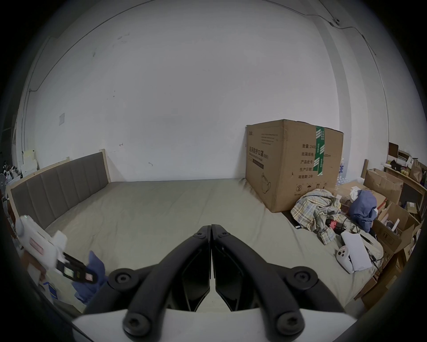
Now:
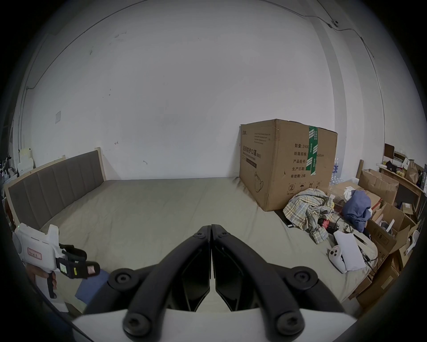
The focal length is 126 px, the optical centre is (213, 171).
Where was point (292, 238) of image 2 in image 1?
[300, 239]
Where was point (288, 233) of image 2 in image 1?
[296, 235]
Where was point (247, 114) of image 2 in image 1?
[252, 114]
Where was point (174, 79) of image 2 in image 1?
[179, 80]
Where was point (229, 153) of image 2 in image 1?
[235, 154]
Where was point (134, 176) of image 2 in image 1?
[140, 178]
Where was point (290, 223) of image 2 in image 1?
[298, 224]
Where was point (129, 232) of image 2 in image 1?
[135, 234]
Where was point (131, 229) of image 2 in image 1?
[137, 231]
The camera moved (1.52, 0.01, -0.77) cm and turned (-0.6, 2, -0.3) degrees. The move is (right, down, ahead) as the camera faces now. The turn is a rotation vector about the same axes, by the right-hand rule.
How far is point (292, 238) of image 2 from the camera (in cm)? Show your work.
Match in image 1: (300, 239)
Lens distortion: too large to triangulate
Depth ~ 43.6 cm
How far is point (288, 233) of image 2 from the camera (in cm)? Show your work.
Match in image 1: (296, 235)
Lens distortion: too large to triangulate
Depth ~ 46.6 cm
